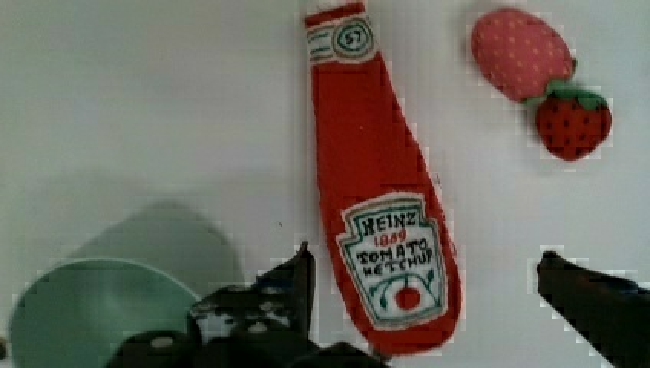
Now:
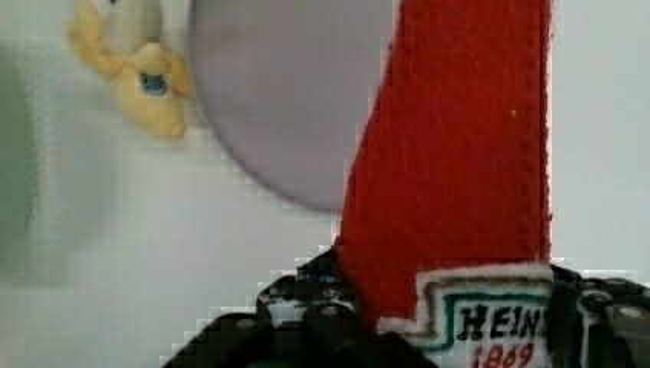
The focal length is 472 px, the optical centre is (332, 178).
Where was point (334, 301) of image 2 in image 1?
on the gripper
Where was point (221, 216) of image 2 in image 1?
out of view
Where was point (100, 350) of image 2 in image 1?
out of view
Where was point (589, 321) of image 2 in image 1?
on the gripper
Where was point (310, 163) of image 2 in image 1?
out of view
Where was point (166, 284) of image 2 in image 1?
out of view
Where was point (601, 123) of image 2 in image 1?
out of view
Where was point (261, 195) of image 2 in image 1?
out of view
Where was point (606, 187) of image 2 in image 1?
out of view
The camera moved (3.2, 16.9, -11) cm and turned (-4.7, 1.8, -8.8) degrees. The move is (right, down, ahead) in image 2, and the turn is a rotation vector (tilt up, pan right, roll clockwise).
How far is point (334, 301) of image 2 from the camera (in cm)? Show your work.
In image 1: it moves with the camera, so can't triangulate
Depth ≈ 11.4 cm
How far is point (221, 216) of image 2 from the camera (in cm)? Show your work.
In image 1: out of view, so can't triangulate
Depth ≈ 37.7 cm
